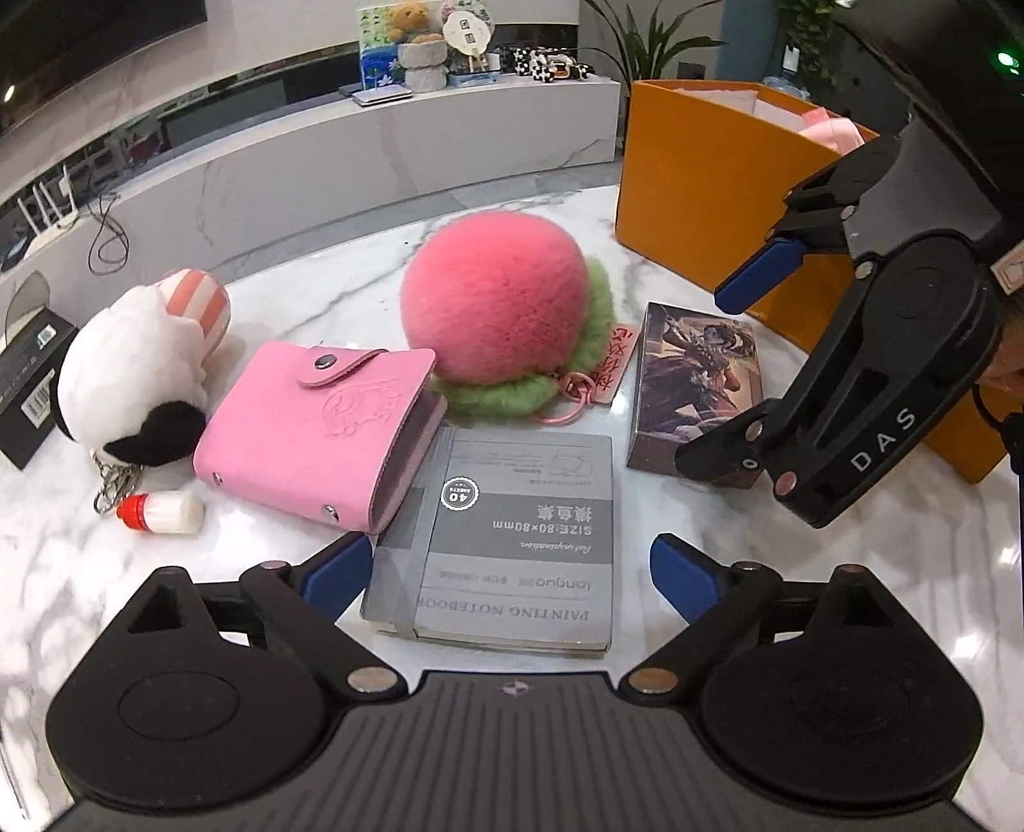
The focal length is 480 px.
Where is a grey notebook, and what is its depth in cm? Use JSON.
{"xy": [506, 532], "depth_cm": 16.5}
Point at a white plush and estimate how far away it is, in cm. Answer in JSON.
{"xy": [135, 365], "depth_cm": 16.5}
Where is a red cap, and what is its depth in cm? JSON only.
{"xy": [132, 511], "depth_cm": 16.3}
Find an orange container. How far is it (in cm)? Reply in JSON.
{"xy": [711, 192], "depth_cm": 23.2}
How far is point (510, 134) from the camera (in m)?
1.24
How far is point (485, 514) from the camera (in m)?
0.17
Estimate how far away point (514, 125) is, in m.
1.23
